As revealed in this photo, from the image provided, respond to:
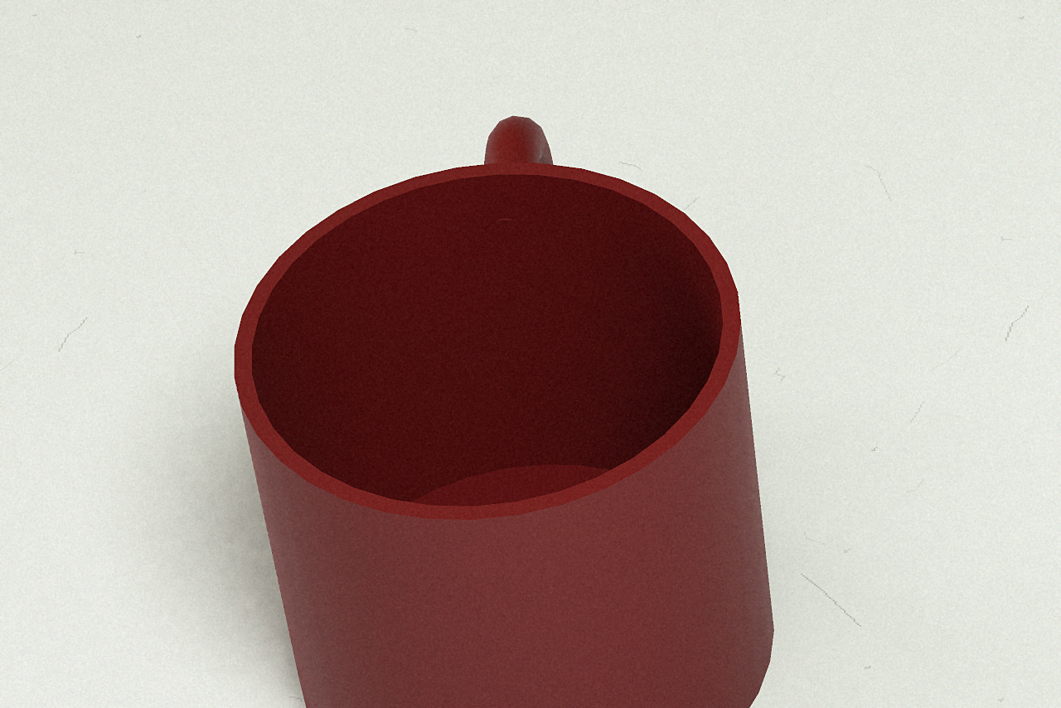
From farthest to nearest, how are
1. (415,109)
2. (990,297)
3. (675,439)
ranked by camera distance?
1. (415,109)
2. (990,297)
3. (675,439)

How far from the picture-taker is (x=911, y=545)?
83.4cm

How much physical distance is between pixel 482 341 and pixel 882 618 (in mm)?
86

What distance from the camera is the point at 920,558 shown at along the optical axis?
83.1 centimetres

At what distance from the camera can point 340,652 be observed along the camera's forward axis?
0.784m

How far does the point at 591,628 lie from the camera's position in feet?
2.513

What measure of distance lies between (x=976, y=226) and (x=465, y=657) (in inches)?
6.80

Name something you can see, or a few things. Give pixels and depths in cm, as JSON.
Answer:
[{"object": "mug", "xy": [504, 397], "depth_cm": 84.0}]

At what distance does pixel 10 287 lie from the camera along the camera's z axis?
2.981ft

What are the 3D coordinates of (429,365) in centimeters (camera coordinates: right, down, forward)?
(-1.8, 0.2, 83.0)

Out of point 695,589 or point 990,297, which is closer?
point 695,589

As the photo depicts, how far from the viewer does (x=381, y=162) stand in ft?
3.028

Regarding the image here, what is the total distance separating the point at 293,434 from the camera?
808 millimetres

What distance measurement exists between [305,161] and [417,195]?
12.5cm

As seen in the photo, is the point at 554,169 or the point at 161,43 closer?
the point at 554,169

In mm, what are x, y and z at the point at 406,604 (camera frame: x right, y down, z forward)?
(-20, 41, 762)

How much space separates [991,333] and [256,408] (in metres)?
0.167

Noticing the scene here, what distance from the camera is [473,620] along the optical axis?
2.498 ft
